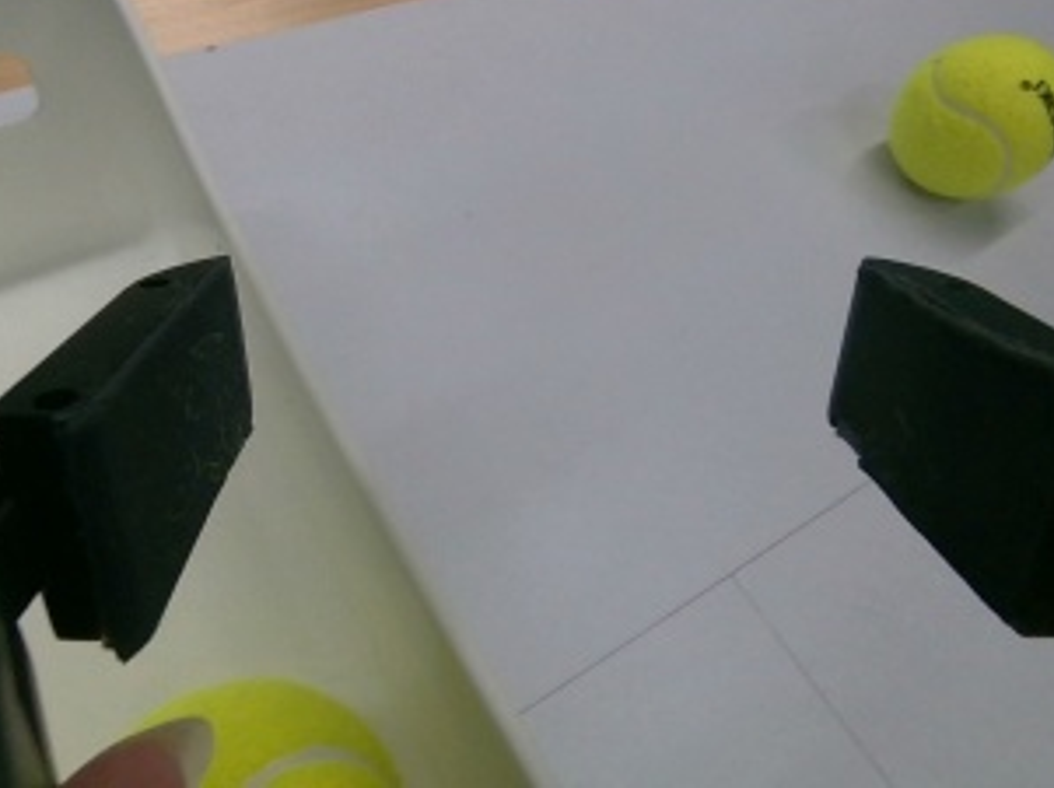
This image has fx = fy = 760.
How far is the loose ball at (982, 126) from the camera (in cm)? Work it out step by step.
True size ≈ 6.4 cm
Edges: (982, 36), (982, 197)
Size in the image = 197 - 36 = 161 px
Distance from the camera = focal length × true size / size in the image = 760 × 6.4 / 161 = 30.2 cm
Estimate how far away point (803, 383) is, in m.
0.272
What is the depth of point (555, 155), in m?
0.324
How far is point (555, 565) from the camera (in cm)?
22.3
